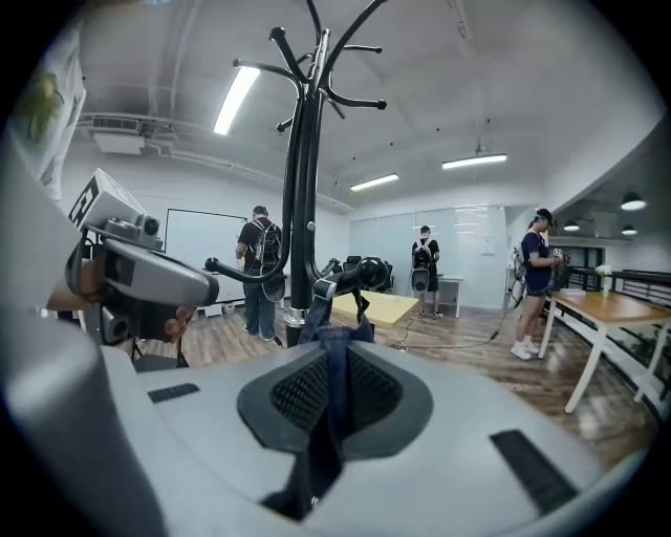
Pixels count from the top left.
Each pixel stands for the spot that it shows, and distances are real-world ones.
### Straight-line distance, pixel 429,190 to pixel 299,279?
4.565m

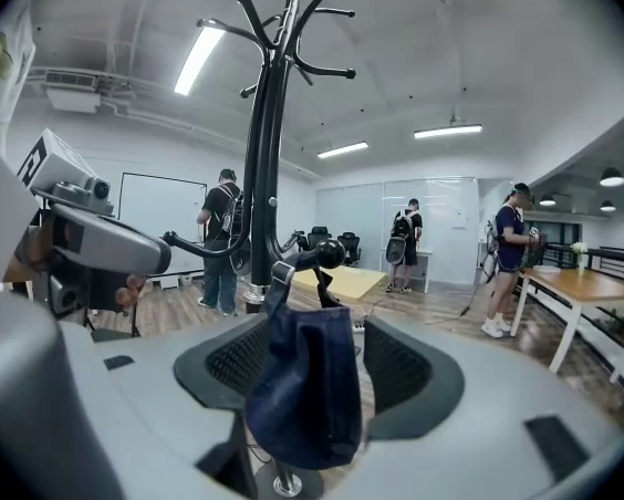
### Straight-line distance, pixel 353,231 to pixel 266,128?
4.285m

